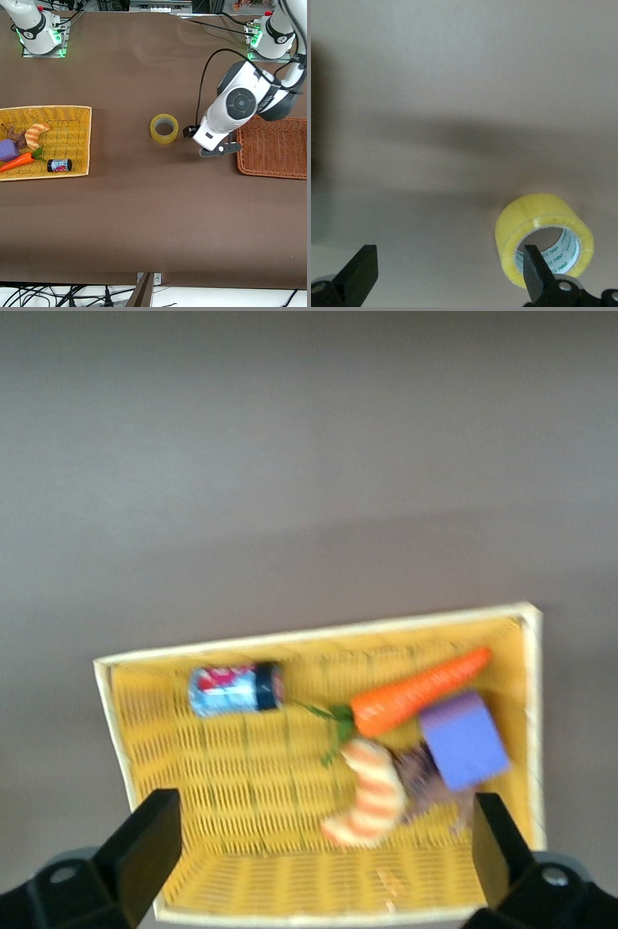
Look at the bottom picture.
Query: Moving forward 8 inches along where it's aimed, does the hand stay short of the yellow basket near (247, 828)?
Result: Yes
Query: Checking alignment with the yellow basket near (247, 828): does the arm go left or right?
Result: left
